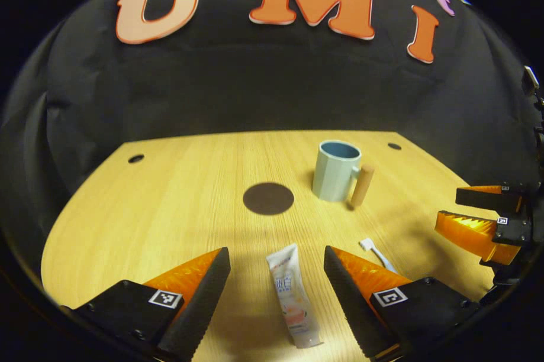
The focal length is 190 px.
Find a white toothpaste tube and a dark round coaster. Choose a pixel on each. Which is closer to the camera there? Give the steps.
White toothpaste tube: pixel (291, 275), depth ≈ 18.2 cm
Dark round coaster: pixel (267, 197), depth ≈ 31.7 cm
Comparison: 18.2 < 31.7
Closer: white toothpaste tube
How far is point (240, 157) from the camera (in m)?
0.426
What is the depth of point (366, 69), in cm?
42.7
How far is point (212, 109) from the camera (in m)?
0.473
